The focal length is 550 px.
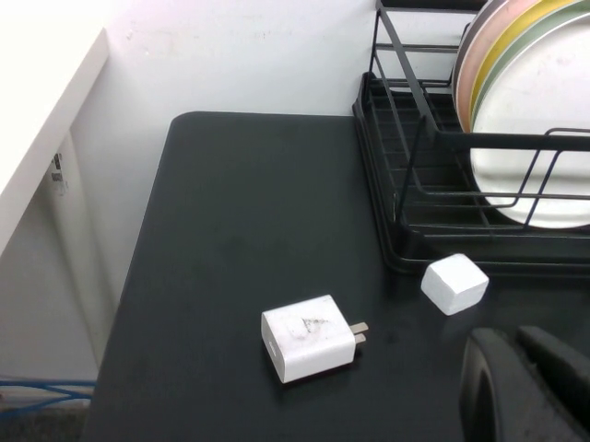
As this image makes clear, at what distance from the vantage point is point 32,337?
0.990 metres

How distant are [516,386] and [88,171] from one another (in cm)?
74.6

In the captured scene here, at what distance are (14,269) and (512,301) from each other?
74.4cm

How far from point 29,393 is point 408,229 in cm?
96.4

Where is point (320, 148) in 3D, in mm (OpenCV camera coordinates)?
(32, -90, 622)

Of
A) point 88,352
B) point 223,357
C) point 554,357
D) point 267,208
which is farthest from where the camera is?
point 88,352

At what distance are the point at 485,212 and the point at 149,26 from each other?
42.0 cm

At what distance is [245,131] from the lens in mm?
644

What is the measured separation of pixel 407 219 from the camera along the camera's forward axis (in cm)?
51.4

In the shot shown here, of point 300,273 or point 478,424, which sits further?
point 300,273

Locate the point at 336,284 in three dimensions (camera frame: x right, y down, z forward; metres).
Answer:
(0.037, 0.046, 0.457)

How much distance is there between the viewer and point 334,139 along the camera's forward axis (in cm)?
63.9

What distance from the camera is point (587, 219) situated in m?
0.501

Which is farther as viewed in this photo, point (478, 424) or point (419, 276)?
point (419, 276)

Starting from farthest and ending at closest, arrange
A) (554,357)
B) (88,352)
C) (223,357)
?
(88,352) → (223,357) → (554,357)

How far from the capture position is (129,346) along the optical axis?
0.397 meters

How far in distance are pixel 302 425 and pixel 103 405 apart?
128mm

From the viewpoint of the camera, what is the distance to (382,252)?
49.1cm

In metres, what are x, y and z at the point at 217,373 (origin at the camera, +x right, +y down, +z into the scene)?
(-0.051, 0.100, 0.384)

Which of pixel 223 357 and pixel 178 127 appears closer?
pixel 223 357

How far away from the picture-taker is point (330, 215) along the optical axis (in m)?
0.528

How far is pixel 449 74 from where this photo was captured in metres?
0.698

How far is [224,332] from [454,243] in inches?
8.05
